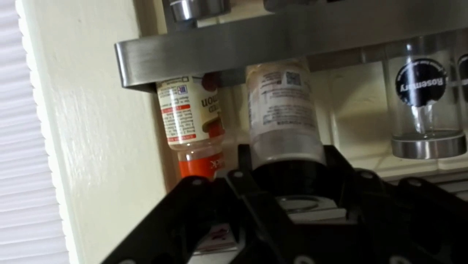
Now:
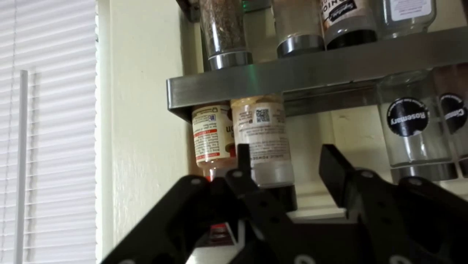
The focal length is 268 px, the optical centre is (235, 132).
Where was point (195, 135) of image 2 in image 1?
[163, 110]
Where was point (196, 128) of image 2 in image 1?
[164, 102]
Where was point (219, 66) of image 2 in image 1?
[186, 16]
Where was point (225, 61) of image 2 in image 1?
[194, 9]
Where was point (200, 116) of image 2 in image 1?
[167, 87]
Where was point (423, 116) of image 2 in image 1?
[441, 82]
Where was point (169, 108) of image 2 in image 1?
[124, 86]
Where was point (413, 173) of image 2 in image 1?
[419, 150]
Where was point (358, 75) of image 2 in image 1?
[378, 37]
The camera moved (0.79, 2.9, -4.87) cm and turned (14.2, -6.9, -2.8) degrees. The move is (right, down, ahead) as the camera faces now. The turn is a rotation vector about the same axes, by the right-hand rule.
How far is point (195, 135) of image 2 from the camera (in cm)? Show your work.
Same point in image 1: (163, 110)
Lens distortion: small
Without the rotation = (163, 110) rotated by (-14.2, 6.9, 2.8) degrees = (196, 174)
Disparity in y = 174 - 135 = 39 px
Pixels from centre = 174 - 132 = 42 px
Depth = (focal length * move down - pixels from centre * move ahead) / disparity = (268 * 2.9 - 42 * (-4.87)) / 39 = (777.2 - (-204.54)) / 39 = 981.74 / 39 = 25.2 cm
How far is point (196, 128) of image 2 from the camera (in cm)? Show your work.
Same point in image 1: (164, 102)
Lens distortion: small
Without the rotation = (164, 102) rotated by (-14.2, 6.9, 2.8) degrees = (198, 166)
Disparity in y = 166 - 128 = 38 px
Pixels from centre = 166 - 132 = 34 px
Depth = (focal length * move down - pixels from centre * move ahead) / disparity = (268 * 2.9 - 34 * (-4.87)) / 38 = (777.2 - (-165.58)) / 38 = 942.78 / 38 = 24.8 cm
